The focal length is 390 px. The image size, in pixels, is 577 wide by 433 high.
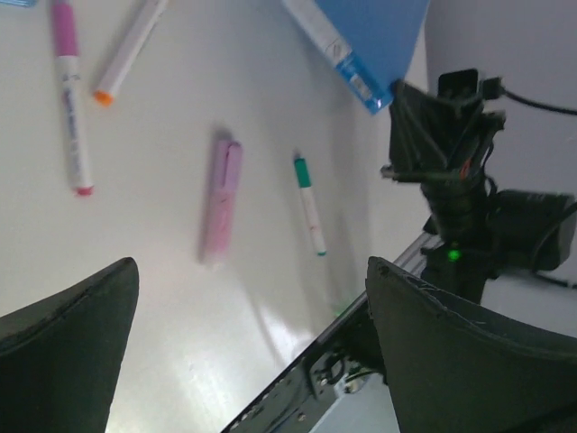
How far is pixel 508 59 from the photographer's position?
55.0 cm

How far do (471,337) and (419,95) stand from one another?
0.908ft

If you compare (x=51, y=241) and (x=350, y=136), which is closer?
(x=51, y=241)

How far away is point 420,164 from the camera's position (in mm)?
338

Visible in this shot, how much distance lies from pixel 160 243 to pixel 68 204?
0.081 metres

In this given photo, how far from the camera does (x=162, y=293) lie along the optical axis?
0.327 meters

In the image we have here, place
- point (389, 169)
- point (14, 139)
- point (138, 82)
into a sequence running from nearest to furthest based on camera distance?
point (14, 139) → point (138, 82) → point (389, 169)

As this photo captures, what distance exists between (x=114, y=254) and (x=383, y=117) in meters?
0.376

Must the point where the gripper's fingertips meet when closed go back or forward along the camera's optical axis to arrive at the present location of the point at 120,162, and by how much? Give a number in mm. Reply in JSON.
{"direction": "forward", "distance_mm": 131}

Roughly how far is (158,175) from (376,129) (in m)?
0.305

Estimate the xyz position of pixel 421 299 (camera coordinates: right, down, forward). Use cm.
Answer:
(3.4, 2.2, 10.3)

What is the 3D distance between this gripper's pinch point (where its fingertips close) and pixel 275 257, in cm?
27.2

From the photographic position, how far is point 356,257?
53.3cm

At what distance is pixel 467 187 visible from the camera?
1.189 feet

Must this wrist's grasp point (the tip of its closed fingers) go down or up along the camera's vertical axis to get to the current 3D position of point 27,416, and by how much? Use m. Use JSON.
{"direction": "down", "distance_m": 0.022}

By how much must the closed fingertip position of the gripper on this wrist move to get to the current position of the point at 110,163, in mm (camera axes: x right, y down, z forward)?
(-116, -57, 125)

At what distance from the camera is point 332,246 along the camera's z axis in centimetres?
48.8

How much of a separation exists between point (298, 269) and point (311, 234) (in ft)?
0.142

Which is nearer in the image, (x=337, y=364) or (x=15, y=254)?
(x=15, y=254)

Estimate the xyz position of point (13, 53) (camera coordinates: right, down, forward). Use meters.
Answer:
(-0.167, -0.099, 0.219)

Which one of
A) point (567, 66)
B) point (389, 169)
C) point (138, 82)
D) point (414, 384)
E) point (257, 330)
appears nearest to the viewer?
point (414, 384)

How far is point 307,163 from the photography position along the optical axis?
0.426 metres

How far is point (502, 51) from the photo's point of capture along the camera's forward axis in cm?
54.9

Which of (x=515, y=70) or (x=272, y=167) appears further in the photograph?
(x=515, y=70)

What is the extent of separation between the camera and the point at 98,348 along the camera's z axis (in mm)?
106

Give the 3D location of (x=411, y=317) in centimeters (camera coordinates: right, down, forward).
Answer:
(3.3, 2.8, 10.9)

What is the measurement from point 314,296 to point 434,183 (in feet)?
0.683
